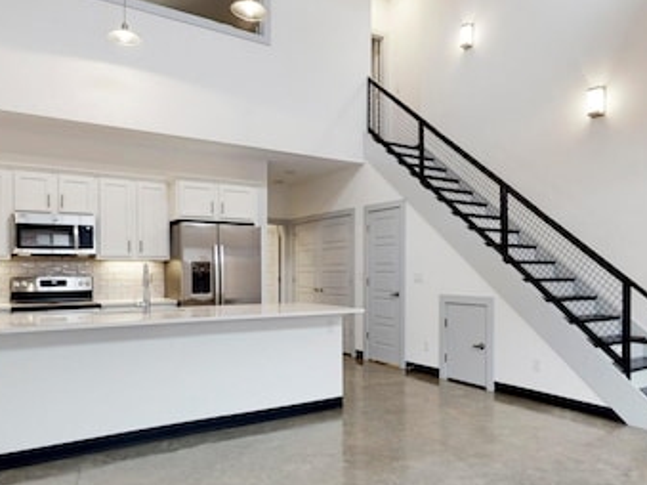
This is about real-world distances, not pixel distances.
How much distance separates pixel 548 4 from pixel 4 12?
557 centimetres

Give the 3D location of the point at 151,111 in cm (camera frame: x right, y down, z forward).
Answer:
(-176, -135, 582)

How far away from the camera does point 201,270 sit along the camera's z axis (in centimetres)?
656

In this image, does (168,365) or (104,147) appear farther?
(104,147)

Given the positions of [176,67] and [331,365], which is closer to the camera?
[331,365]

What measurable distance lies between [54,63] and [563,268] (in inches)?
219

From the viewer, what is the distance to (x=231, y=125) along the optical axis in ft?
20.4

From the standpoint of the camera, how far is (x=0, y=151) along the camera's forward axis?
599cm

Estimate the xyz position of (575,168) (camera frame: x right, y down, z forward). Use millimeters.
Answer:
(2763, -797, 5666)

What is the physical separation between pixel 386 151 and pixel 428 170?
25.1 inches

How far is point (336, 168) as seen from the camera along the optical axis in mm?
7597

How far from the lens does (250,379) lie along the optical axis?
14.7ft

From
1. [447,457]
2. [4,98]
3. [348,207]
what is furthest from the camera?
[348,207]

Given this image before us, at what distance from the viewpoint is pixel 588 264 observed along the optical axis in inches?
214

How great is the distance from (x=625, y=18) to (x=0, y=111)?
20.0ft

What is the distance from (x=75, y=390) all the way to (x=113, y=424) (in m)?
0.37

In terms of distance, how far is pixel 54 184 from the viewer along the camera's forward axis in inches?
242

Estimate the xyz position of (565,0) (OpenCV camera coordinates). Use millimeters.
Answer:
(2730, -2695, 5895)

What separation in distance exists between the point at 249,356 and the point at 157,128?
2.76m

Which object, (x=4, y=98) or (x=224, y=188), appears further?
(x=224, y=188)

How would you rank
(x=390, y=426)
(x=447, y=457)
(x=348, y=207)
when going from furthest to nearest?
1. (x=348, y=207)
2. (x=390, y=426)
3. (x=447, y=457)

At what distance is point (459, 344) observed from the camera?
5782 millimetres

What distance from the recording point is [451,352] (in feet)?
19.3
